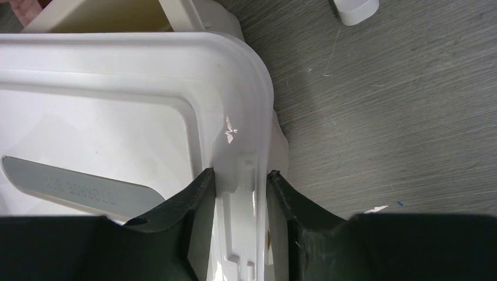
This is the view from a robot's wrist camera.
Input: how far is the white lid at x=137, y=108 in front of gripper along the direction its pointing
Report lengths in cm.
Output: about 2.5 centimeters
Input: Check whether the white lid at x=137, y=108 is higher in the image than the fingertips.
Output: yes
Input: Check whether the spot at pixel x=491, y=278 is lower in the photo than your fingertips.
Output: yes
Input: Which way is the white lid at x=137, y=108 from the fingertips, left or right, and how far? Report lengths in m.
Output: left 0.058 meters
